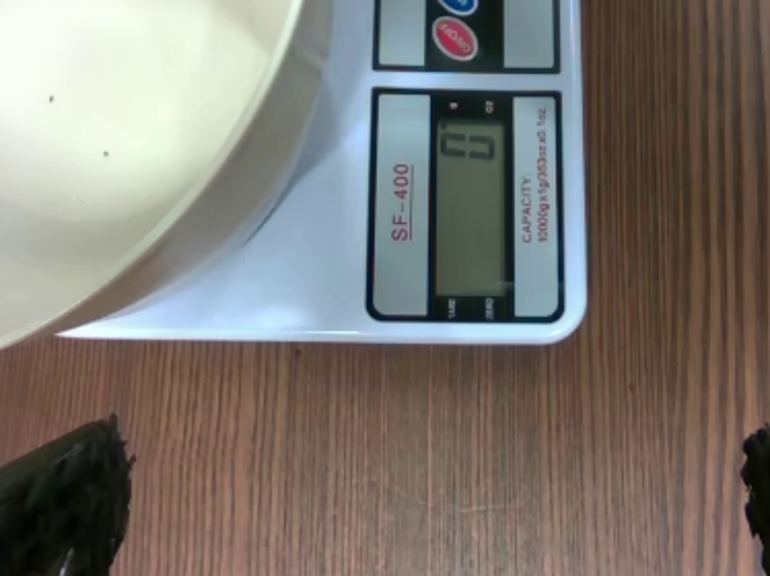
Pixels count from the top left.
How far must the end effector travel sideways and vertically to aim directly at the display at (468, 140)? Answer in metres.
0.005 right / 0.009 up

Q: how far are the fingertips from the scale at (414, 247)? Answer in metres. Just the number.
0.100

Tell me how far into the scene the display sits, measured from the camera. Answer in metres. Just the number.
0.195

